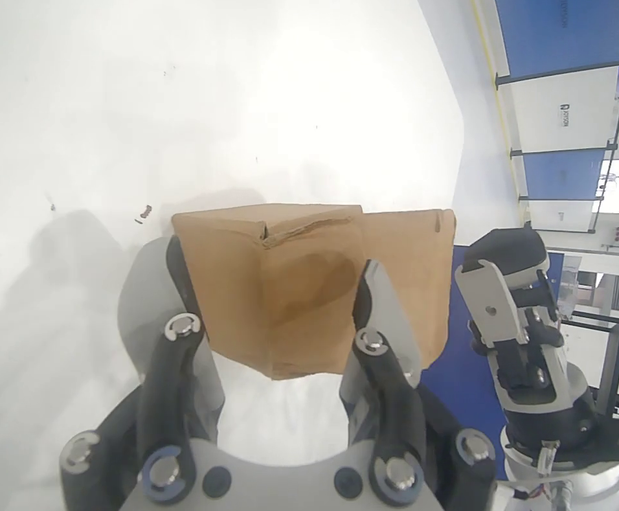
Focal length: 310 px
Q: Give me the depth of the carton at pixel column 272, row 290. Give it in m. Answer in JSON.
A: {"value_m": 0.123}
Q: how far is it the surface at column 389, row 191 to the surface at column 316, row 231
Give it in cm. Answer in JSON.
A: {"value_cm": 28.9}
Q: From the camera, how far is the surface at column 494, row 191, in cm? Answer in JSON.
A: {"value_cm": 391.5}
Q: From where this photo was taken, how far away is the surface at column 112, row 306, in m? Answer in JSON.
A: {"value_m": 0.156}
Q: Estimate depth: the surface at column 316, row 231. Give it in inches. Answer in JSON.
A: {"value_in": 5.2}
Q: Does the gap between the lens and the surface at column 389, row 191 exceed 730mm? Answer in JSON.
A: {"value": false}
